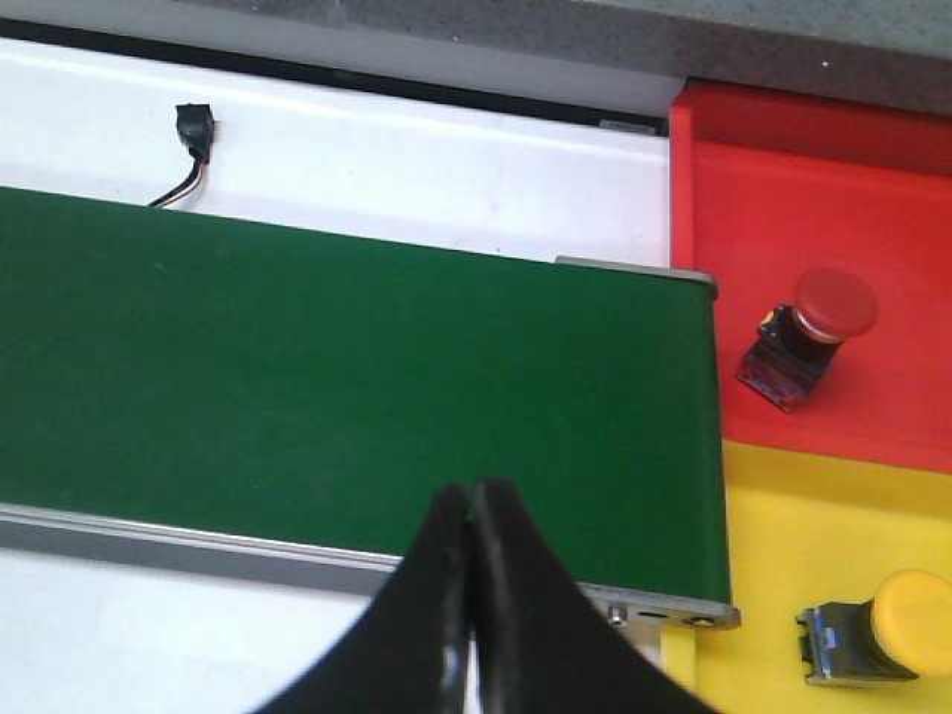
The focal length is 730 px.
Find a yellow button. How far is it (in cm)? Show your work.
Location: (914, 598)
Opposite edges: (911, 570), (911, 668)
Apparent size = 668 - 570 = 98 px
True size: about 3.5 cm
Distance = focal length * true size / apparent size = 730 * 3.5 / 98 = 26.1 cm
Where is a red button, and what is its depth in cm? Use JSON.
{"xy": [835, 301], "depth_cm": 33.8}
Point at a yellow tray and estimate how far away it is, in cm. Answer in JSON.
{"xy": [824, 527], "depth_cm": 35.8}
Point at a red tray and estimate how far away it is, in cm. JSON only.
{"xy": [792, 185], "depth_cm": 48.2}
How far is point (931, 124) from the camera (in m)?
0.461
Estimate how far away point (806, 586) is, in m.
0.343
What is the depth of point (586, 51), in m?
0.447
